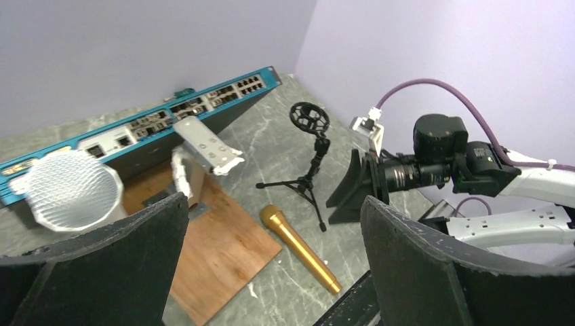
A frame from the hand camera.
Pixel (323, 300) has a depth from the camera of 593 millimetres.
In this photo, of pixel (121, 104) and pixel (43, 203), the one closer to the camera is pixel (43, 203).
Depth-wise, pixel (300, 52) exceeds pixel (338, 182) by 276 millimetres.
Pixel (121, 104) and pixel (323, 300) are 701 millimetres apart.
